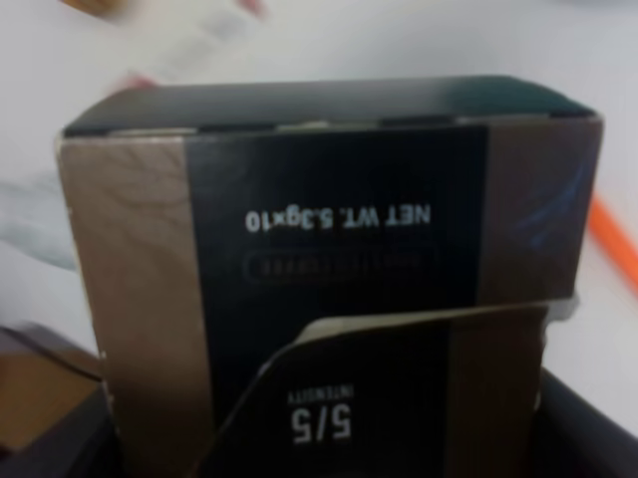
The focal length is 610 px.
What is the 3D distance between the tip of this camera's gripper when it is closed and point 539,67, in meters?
0.301

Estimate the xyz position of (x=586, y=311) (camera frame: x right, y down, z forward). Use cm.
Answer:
(14.6, 3.9, 33.6)

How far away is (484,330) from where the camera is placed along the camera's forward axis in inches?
2.95

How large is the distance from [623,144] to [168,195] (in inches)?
12.94

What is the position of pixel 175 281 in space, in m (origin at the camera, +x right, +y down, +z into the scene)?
(-0.017, 0.005, 0.069)

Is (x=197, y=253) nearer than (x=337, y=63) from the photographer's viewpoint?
Yes

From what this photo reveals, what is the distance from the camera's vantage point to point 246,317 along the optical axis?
71mm

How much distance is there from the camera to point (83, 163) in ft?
0.207

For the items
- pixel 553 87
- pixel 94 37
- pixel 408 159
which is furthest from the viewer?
pixel 94 37

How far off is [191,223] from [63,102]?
21.53 inches

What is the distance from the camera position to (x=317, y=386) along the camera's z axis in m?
0.074

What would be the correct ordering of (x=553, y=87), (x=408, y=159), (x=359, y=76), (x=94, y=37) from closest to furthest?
(x=408, y=159) → (x=553, y=87) → (x=359, y=76) → (x=94, y=37)

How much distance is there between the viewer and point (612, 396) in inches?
12.83

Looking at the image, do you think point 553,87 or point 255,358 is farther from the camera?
point 553,87

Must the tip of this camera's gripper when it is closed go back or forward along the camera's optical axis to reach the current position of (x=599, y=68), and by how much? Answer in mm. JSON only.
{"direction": "forward", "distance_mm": 224}

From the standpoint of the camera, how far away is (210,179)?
65 mm

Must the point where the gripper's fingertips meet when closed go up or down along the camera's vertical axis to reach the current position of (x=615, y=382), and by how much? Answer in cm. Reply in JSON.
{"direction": "down", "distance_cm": 4.6}

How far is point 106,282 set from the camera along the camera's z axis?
69mm

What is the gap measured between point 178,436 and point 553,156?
2.21 inches

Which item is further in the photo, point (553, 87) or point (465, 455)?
point (553, 87)

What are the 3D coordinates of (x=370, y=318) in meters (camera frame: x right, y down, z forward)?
(0.006, 0.009, 0.073)

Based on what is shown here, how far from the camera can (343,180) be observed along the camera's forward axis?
66mm

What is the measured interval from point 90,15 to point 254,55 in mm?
185

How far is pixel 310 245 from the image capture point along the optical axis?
0.069 meters

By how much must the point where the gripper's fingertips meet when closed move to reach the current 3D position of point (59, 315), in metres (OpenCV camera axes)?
(-0.220, 0.033, 0.388)

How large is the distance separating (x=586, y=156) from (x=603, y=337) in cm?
29.7
